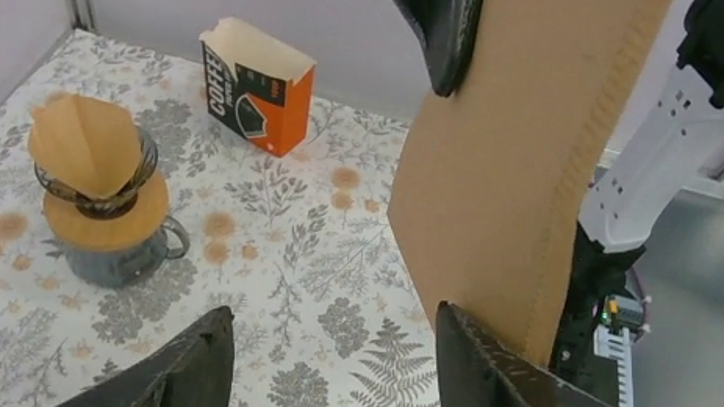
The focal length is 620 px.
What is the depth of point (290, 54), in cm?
75.1
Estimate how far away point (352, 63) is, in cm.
92.6
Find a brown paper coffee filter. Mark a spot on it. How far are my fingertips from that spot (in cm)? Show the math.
Where the fingertips would meet: at (332, 322), depth: about 14.9 cm
Brown paper coffee filter: at (83, 138), depth: about 57.0 cm
Ahead = object depth - fingertip depth = 57.0 - 14.9 = 42.1 cm
Right of the fingertips: about -23.8 cm
Down from the fingertips: about -11.5 cm
Straight-line distance = sqrt(ahead^2 + right^2 + down^2) = sqrt(42.1^2 + (-23.8)^2 + (-11.5)^2) = 49.7 cm
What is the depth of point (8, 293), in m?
0.66
